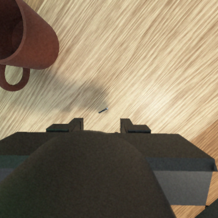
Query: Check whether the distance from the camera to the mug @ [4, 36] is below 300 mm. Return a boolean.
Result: true
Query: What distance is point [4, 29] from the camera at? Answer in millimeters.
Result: about 176 mm
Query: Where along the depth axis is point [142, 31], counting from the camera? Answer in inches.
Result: about 7.6 in
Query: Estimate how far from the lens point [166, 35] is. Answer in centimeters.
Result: about 19.5 cm
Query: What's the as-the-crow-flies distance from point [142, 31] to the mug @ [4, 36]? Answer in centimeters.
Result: about 22.1 cm
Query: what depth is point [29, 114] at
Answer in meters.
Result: about 0.229 m
